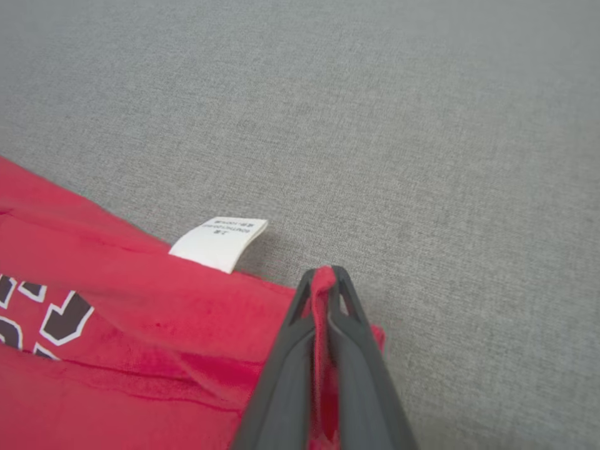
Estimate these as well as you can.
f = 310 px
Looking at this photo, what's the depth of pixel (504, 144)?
141 millimetres
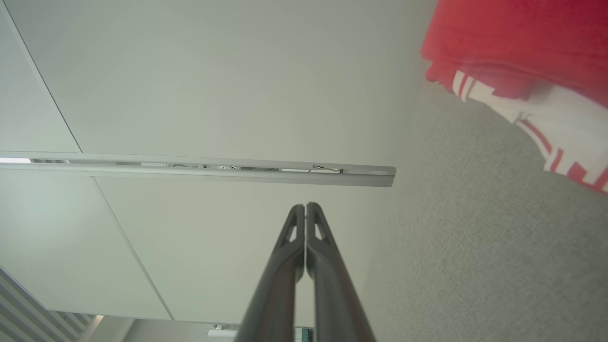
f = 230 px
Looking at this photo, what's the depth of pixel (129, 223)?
928 millimetres
